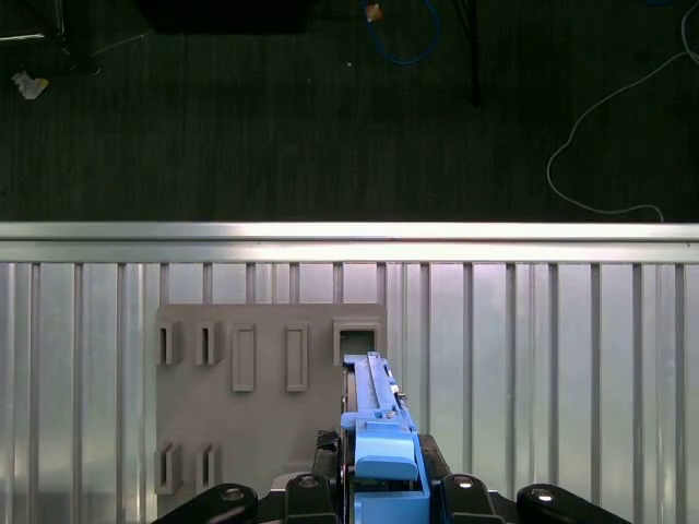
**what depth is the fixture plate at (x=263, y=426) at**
0.382 meters.

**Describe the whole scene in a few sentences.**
A grey plate with raised rectangular slots lies on a ribbed silver metal surface, with a blue and black gripper reaching over it from the bottom of the view. Past the metal edge is a dark floor with a blue cable and a pale cable on it.

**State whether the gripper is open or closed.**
The gripper looks closed.

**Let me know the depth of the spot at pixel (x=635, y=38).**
1.254 meters.

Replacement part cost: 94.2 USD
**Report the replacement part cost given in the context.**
The replacement part cost is 94.2 USD.

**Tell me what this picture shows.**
It shows a downward view of a blue and black gripper above a grey slotted plate on a grooved metal table.

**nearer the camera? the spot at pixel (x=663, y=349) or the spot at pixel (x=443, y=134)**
The spot at pixel (x=663, y=349).

